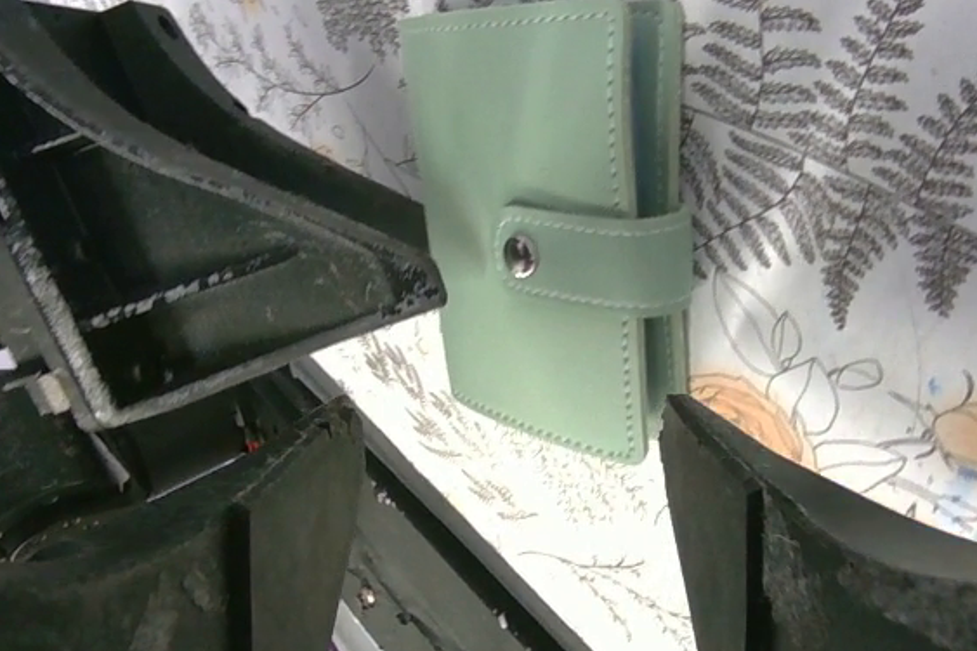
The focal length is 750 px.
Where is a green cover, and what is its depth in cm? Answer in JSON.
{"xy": [547, 78], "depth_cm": 15.3}
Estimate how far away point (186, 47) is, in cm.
22.2
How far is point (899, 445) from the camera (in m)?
0.145
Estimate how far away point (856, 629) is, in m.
0.066
